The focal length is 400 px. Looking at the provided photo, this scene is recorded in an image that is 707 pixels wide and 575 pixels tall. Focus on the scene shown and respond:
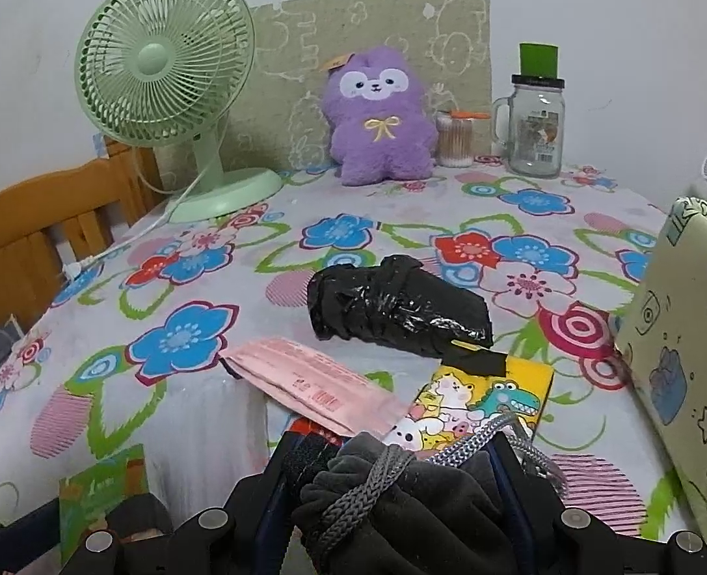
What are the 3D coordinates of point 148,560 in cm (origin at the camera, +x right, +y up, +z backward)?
(-4.5, -5.5, -6.2)

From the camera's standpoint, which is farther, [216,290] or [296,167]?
[296,167]

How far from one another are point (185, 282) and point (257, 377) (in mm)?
181

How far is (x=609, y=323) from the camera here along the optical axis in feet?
0.71

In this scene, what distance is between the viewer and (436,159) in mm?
571

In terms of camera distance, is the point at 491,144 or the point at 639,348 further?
the point at 491,144

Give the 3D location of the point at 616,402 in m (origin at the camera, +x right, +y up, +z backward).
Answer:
(0.132, -0.055, -0.163)

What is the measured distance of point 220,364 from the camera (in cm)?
23.0

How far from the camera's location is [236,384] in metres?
0.21

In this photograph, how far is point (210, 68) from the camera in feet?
1.23

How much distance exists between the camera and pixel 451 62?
550 millimetres

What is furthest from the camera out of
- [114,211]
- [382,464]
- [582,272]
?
[114,211]

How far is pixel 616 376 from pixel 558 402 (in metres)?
0.04

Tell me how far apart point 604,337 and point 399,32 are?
54.1cm

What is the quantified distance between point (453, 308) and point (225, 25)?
1.264ft

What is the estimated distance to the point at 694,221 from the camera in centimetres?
11.3

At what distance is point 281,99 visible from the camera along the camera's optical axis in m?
0.59

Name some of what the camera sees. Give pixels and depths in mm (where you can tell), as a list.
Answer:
- dark grey drawstring pouch (417, 538): 73 mm
- pink packet (319, 389): 177 mm
- purple plush toy (378, 122): 482 mm
- glass jar (537, 122)
- green fan (163, 89): 366 mm
- yellow cartoon card (482, 408): 145 mm
